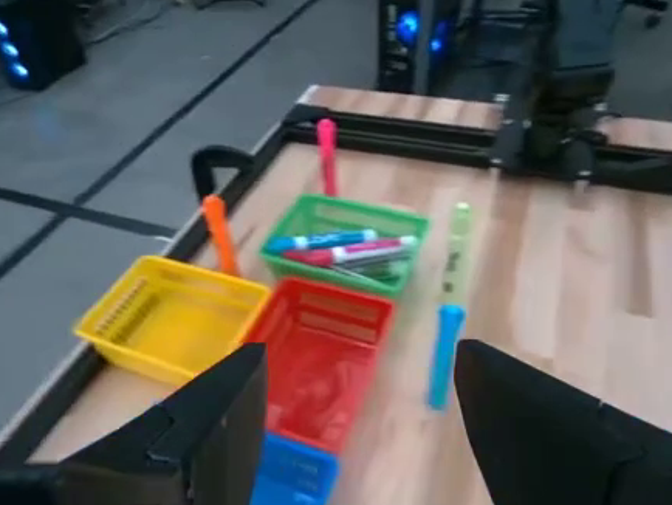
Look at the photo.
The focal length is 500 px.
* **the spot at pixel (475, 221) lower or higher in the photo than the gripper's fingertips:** higher
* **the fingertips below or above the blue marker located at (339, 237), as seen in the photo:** below
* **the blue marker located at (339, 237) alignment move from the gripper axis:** 9 millimetres right, 85 millimetres down
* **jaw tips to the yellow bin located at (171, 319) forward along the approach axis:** 381 millimetres
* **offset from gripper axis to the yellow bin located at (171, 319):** 168 millimetres left, 164 millimetres down
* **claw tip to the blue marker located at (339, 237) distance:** 428 millimetres
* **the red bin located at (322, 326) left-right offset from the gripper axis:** 9 millimetres left
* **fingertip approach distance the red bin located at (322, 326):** 354 millimetres
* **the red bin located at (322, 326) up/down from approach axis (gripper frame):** 158 millimetres down
